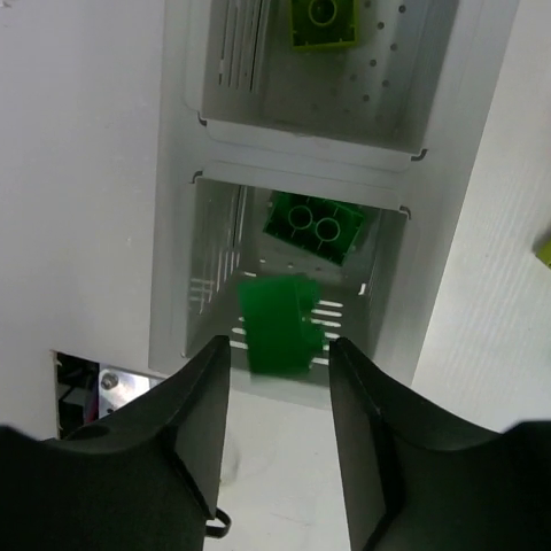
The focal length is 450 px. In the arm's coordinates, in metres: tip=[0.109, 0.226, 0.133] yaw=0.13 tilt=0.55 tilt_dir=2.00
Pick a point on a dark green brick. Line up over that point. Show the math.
Dark green brick: at (279, 325)
Going straight down, the gripper lands at: (279, 344)
Gap right in the picture ~ 0.000 m
Gap up in the picture ~ 0.006 m
Picture right, in the arm's axes = (cos(yaw), sin(yaw)) = (cos(0.13), sin(0.13)) = (0.992, 0.130)
Picture up, in the arm's axes = (-sin(yaw), cos(yaw)) = (-0.130, 0.992)
Move = gap right * picture right + gap up * picture up = 0.000 * (0.992, 0.130) + 0.006 * (-0.130, 0.992) = (-0.001, 0.006) m
Goal = tip + move = (0.109, 0.226) + (-0.001, 0.006) = (0.108, 0.232) m
Length of the move = sqrt((-0.001)**2 + 0.006**2) = 0.006 m
Lined up before the move (within 0.02 m)? 0.006 < 0.02, so yes
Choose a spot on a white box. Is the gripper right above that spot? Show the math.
White box: at (451, 230)
Going straight down, the gripper lands at: (279, 344)
Gap right in the picture ~ 0.055 m
Gap up in the picture ~ 0.035 m
Picture right, in the arm's axes = (cos(yaw), sin(yaw)) = (cos(0.13), sin(0.13)) = (0.992, 0.130)
Picture up, in the arm's axes = (-sin(yaw), cos(yaw)) = (-0.130, 0.992)
Move = gap right * picture right + gap up * picture up = 0.055 * (0.992, 0.130) + 0.035 * (-0.130, 0.992) = (0.050, 0.042) m
Goal = tip + move = (0.109, 0.226) + (0.050, 0.042) = (0.159, 0.268) m
Length of the move = sqrt(0.050**2 + 0.042**2) = 0.065 m
Lined up (within 0.02 m)? 0.065 >= 0.02, so no
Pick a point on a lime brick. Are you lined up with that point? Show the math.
Lime brick: at (321, 18)
Going straight down, the gripper lands at: (279, 344)
Gap right in the picture ~ 0.001 m
Gap up in the picture ~ 0.117 m
Picture right, in the arm's axes = (cos(yaw), sin(yaw)) = (cos(0.13), sin(0.13)) = (0.992, 0.130)
Picture up, in the arm's axes = (-sin(yaw), cos(yaw)) = (-0.130, 0.992)
Move = gap right * picture right + gap up * picture up = 0.001 * (0.992, 0.130) + 0.117 * (-0.130, 0.992) = (-0.014, 0.116) m
Goal = tip + move = (0.109, 0.226) + (-0.014, 0.116) = (0.095, 0.342) m
Length of the move = sqrt((-0.014)**2 + 0.116**2) = 0.117 m
Lined up (within 0.02 m)? 0.117 >= 0.02, so no
